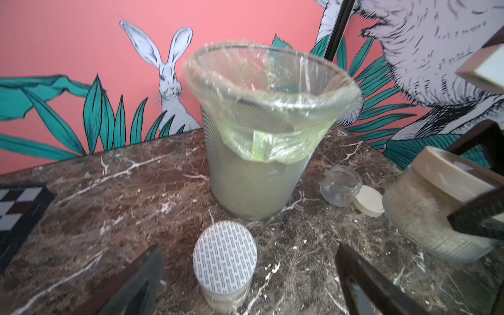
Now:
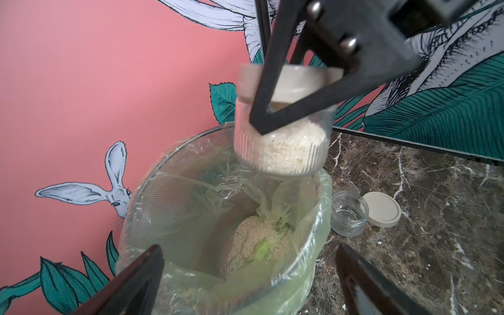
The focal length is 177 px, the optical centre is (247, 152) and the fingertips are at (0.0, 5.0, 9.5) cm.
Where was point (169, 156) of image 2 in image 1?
[233, 45]
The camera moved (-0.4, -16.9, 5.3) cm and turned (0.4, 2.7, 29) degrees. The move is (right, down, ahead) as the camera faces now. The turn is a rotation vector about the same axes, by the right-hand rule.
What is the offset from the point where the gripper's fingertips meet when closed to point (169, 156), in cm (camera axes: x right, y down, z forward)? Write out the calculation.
In image 1: (233, 45)
Lens distortion: small, but non-square pixels can throw off triangulation
Depth ≈ 31.3 cm
Right of the camera = (x - centre x) · depth / focal length = (169 - 247) · 31.3 / 177 = -13.8 cm
Down from the camera = (y - centre y) · depth / focal length = (156 - 152) · 31.3 / 177 = 0.7 cm
Offset = (right, down, depth) - fingertips = (-13.8, 0.7, 31.3) - (0.0, 5.0, 9.5) = (-13.8, -4.3, 21.8) cm
Between the fingers? no
